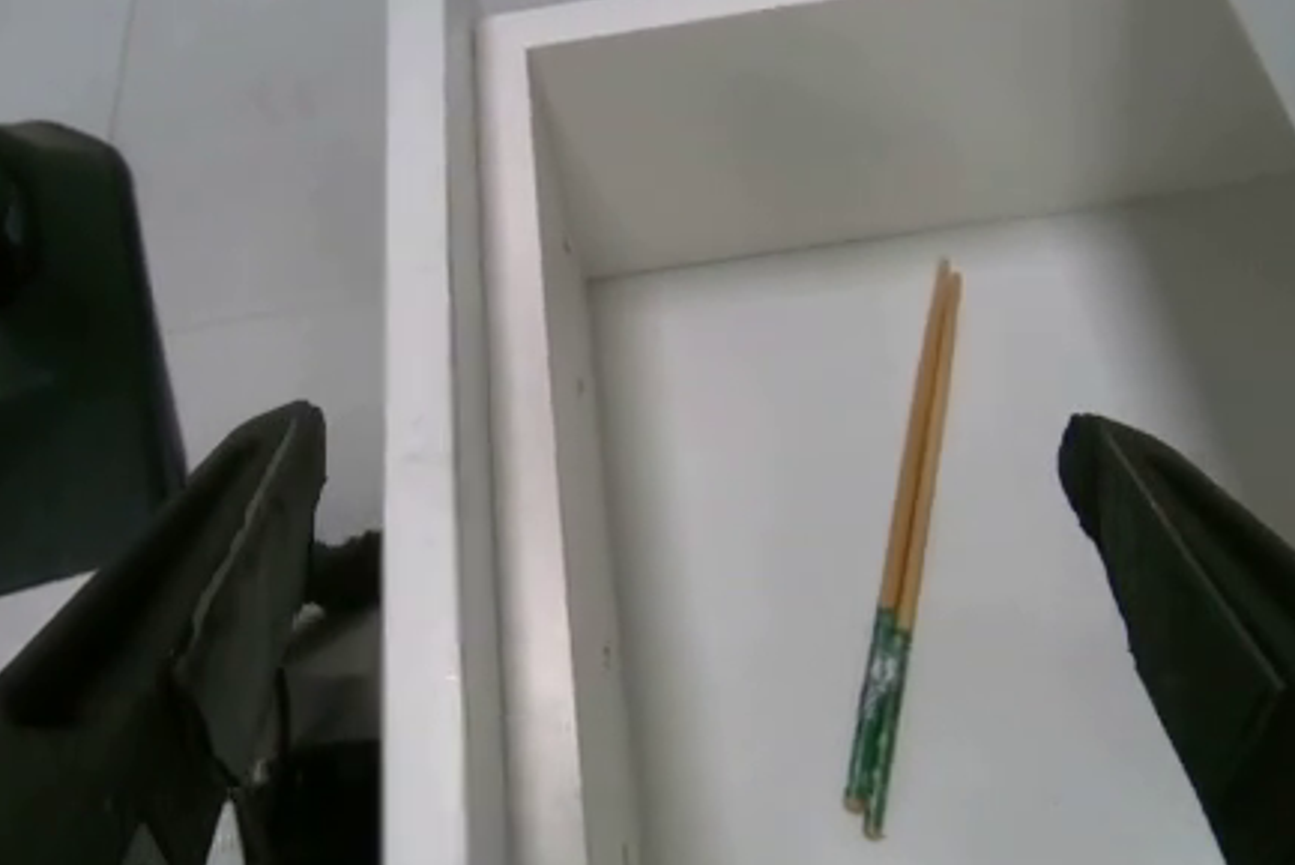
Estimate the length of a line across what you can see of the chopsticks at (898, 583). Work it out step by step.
Real size ≈ 22.8 cm
Edges: (861, 822), (949, 263)
Apparent size = √((949 − 861)² + (822 − 263)²) = 566 px
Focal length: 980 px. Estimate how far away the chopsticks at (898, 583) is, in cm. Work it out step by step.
Distance from the camera = focal length × real size ÷ apparent size = 980 × 22.8 ÷ 566 = 39.5 cm
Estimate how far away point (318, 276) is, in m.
0.97
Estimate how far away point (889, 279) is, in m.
0.42
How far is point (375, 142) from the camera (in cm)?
103.5
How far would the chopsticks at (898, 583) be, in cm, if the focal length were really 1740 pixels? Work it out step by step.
Distance from the camera = focal length × real size ÷ apparent size = 1740 × 22.8 ÷ 566 = 70.1 cm
